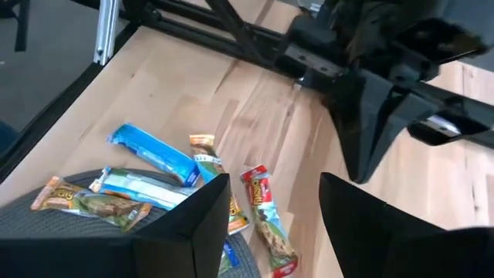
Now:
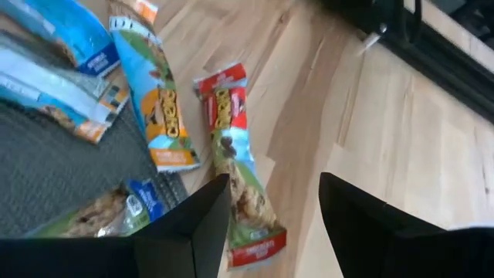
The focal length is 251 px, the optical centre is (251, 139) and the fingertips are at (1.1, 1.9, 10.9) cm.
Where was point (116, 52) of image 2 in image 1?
[198, 170]
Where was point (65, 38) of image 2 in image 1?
[176, 171]
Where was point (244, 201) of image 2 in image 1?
[274, 244]
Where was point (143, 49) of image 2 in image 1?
[211, 168]
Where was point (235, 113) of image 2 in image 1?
[263, 194]
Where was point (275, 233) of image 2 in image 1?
[292, 259]
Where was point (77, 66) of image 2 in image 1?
[183, 182]
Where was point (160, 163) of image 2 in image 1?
[230, 230]
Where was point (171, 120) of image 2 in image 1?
[231, 206]
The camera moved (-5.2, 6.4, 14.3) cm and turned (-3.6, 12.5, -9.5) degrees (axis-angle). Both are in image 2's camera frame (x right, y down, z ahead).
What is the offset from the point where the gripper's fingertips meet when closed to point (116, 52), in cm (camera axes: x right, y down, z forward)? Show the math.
Same point in image 1: (198, 170)
Lens distortion: small
Corrected for the turn = (198, 170) rotated by (3.6, -12.5, 9.5) degrees = (134, 141)
Parallax in y = 141 - 52 = 89 px
Pixels from centre = 141 - 139 = 2 px
Depth = (focal length · move down - pixels from centre · move ahead) / parallax = (251 · 6.4 - 2 · 14.3) / 89 = (1606.4 - 28.6) / 89 = 1577.8 / 89 = 17.7 cm
Right of the camera ≈ -9.6 cm
Down from the camera ≈ -6.3 cm
From the fingertips = (right, down, depth) - fingertips = (-9.6, -6.3, 17.7) - (1.1, 1.9, 10.9) = (-10.7, -8.2, 6.8) cm
Between the fingers? no
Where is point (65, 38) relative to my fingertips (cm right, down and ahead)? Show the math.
Same point in image 1: (176, 171)
Lens distortion: small
Corrected for the turn = (176, 171) rotated by (3.6, -12.5, 9.5) degrees = (108, 139)
Parallax in y = 139 - 38 = 101 px
Pixels from centre = 139 - 139 = 0 px
Depth = (focal length · move down - pixels from centre · move ahead) / parallax = (251 · 6.4 - 0 · 14.3) / 101 = (1606.4 - 0) / 101 = 1606.4 / 101 = 15.9 cm
Right of the camera ≈ -11.9 cm
Down from the camera ≈ -6.5 cm
From the fingertips = (right, down, depth) - fingertips = (-11.9, -6.5, 15.9) - (1.1, 1.9, 10.9) = (-13.0, -8.4, 5.0) cm
Between the fingers? no
